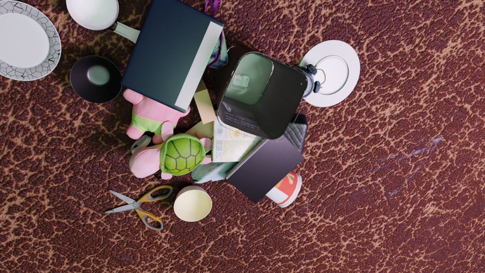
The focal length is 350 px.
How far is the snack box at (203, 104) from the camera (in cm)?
94.8
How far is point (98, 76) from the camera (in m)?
0.874
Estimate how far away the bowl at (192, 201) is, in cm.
110.7
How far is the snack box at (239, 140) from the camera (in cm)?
100.0
